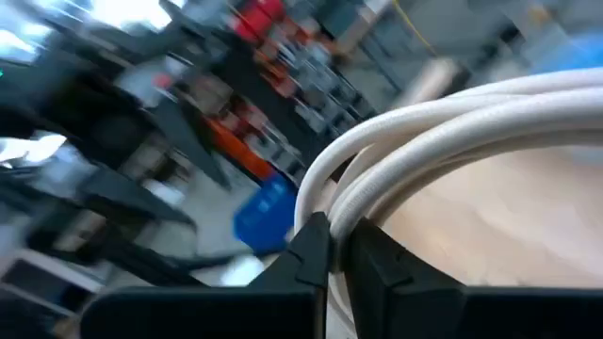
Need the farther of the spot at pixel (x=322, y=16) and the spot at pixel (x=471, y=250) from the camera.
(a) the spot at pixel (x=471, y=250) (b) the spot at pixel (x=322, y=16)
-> (b)
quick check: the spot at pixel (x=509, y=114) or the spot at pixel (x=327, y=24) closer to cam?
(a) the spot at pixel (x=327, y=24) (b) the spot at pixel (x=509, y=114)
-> (b)
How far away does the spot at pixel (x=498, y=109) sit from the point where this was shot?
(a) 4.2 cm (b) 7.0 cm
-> (b)
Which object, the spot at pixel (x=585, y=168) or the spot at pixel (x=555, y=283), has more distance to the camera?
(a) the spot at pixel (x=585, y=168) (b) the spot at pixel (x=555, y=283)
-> (a)
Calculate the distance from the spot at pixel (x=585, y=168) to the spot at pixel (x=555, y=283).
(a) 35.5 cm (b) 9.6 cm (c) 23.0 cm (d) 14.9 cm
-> (d)
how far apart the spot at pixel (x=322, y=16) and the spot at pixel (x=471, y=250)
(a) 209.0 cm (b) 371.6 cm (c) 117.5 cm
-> (a)
